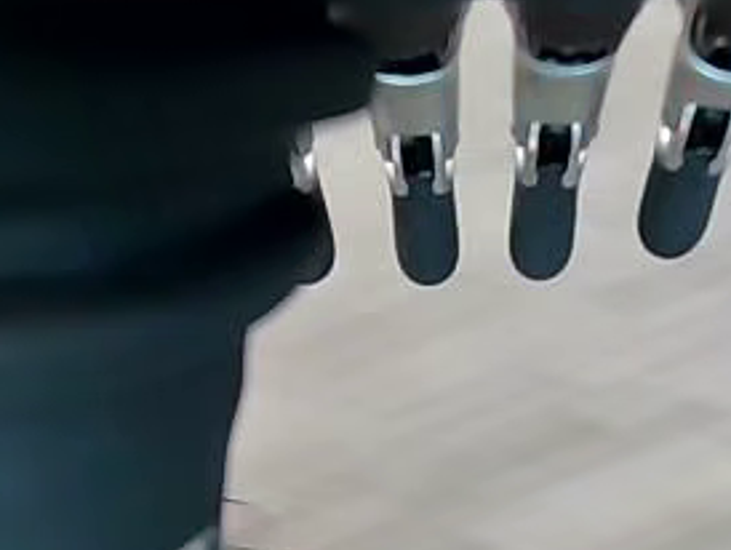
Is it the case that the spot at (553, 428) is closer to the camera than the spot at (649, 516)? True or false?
false
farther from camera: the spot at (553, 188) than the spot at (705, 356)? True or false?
false
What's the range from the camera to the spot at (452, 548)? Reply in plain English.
About 90.2 centimeters.
